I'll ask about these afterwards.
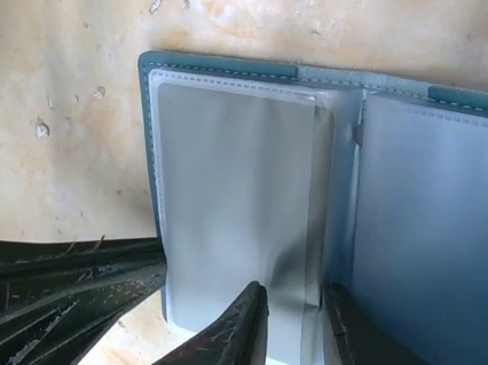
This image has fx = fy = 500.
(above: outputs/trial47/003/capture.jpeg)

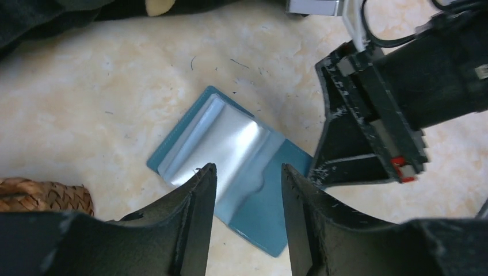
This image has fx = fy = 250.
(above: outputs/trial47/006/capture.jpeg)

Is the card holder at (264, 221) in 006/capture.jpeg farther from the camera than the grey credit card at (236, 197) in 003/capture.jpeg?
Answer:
Yes.
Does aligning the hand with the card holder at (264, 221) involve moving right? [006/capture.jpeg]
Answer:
Yes.
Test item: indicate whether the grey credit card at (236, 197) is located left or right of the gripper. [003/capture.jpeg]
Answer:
left
